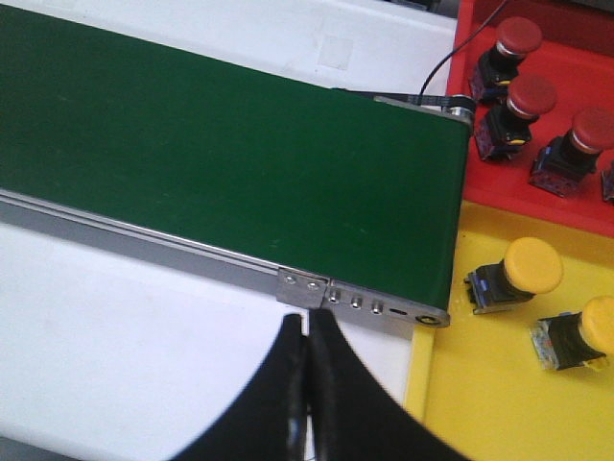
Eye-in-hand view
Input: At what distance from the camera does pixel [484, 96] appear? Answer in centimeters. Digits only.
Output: 44.3
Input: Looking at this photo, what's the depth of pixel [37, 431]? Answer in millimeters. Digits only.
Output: 313
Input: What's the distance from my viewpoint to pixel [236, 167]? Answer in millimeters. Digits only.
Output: 328
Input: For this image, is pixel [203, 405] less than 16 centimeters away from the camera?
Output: No.
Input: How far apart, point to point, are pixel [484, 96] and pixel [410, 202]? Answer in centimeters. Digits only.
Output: 18.1
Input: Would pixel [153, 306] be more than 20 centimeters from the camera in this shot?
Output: Yes.
